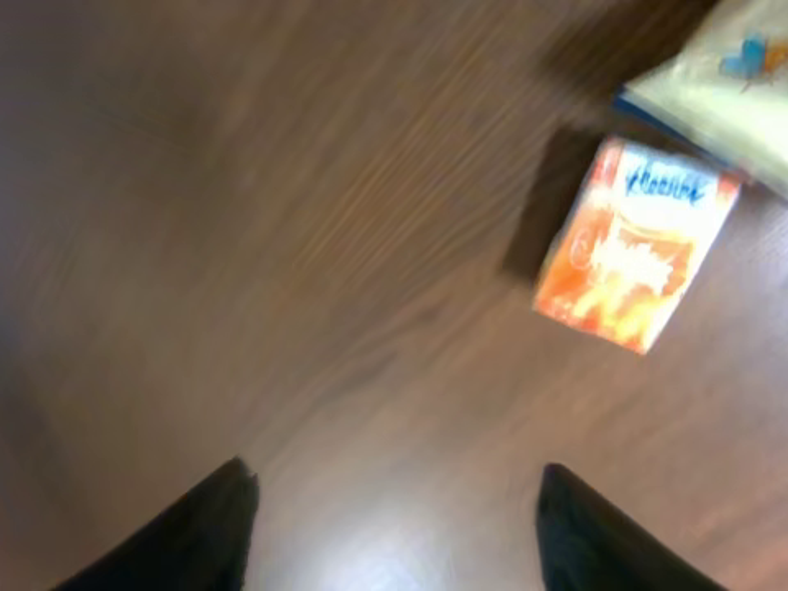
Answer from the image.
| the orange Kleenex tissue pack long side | 8 centimetres. |
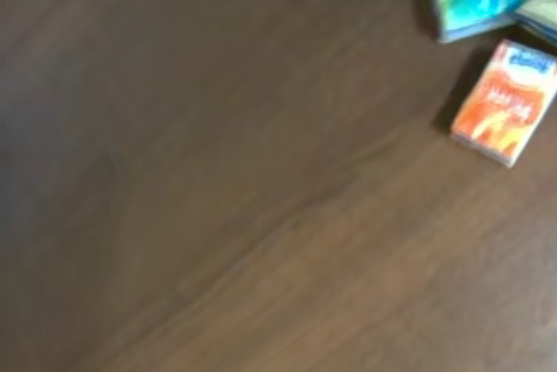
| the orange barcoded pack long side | 8 centimetres. |
